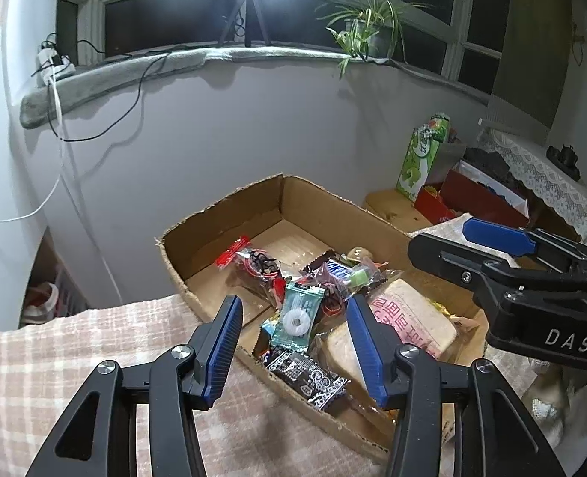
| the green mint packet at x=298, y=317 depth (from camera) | 6.7 in. |
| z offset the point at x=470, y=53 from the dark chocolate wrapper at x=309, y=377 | 45.8 in. |
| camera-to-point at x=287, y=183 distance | 11.7 in. |
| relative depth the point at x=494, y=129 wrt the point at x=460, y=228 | 20.2 in. |
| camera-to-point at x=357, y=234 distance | 10.6 in. |
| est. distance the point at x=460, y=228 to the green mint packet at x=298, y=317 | 13.0 in. |
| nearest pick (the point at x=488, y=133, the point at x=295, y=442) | The point at x=295, y=442. |
